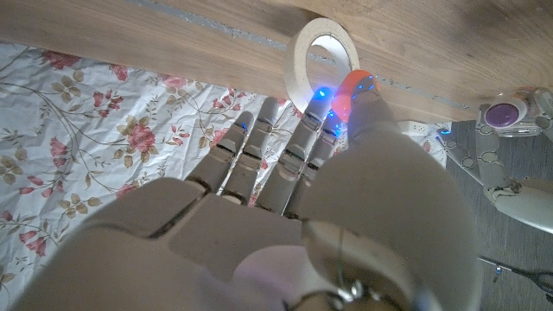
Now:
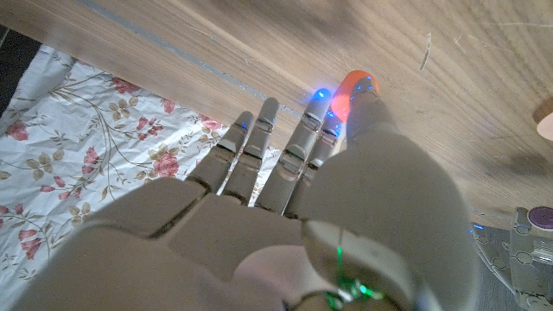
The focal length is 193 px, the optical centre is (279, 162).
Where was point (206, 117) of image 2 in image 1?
[167, 75]
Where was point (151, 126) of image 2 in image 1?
[110, 100]
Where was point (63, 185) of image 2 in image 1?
[41, 183]
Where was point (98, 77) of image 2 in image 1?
[24, 55]
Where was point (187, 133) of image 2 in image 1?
[152, 98]
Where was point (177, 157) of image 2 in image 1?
[150, 127]
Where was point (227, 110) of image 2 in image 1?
[187, 58]
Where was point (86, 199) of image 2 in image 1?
[72, 191]
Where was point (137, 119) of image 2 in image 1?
[91, 95]
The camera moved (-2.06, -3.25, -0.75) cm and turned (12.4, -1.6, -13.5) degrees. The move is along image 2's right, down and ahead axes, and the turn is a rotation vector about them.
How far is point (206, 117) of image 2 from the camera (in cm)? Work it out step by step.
Match in image 1: (167, 75)
Lens distortion: small, but non-square pixels can throw off triangulation
Depth by eye ≈ 50.6 cm
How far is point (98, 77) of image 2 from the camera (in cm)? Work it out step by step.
Match in image 1: (24, 55)
Lens distortion: small, but non-square pixels can throw off triangulation
Depth by eye ≈ 43.3 cm
